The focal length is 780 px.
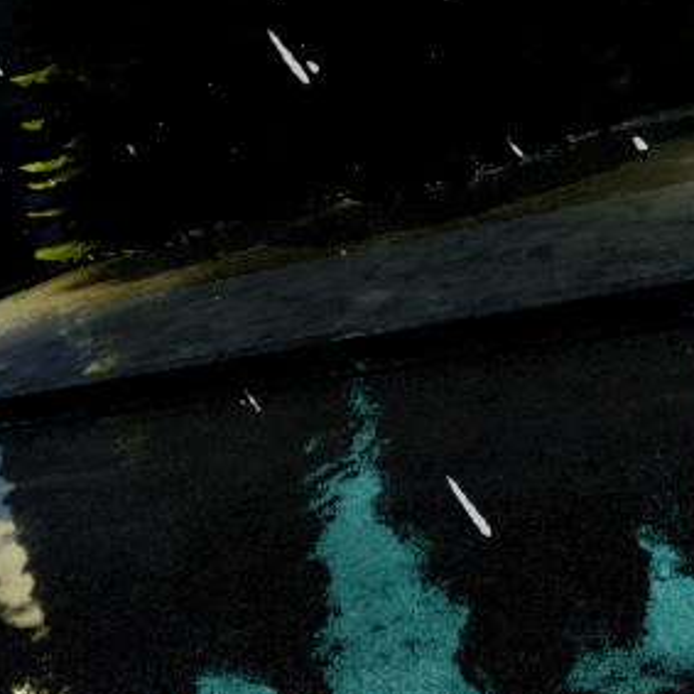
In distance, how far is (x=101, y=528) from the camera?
19.4ft

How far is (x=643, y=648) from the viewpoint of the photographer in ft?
11.8

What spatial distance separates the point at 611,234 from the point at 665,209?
1.16 m

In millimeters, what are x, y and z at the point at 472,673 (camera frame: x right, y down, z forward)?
(500, 1296, 3691)

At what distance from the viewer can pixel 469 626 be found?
3.98m

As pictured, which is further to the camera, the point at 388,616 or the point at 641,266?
the point at 641,266

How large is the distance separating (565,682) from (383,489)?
2.06 metres

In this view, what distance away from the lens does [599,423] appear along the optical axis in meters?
5.62

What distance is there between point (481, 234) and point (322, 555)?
7.96 meters

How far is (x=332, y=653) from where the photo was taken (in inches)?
158

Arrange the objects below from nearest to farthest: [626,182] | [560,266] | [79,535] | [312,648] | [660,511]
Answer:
[312,648] < [660,511] < [79,535] < [560,266] < [626,182]

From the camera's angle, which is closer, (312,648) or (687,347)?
(312,648)

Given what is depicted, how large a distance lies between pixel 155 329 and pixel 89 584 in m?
6.21

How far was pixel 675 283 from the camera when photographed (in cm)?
722

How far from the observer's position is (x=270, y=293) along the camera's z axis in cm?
1156

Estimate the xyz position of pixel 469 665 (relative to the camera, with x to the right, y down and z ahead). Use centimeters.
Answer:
(50, 128, 374)

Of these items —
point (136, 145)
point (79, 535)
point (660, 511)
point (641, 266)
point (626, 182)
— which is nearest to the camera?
point (660, 511)

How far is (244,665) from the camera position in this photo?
4084 millimetres

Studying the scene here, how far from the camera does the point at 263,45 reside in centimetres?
1557

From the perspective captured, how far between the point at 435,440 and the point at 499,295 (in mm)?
2776

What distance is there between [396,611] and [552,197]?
11.8 meters

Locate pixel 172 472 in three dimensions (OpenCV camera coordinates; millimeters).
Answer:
(-1429, 940, 6601)

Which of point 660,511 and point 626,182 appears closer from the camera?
point 660,511
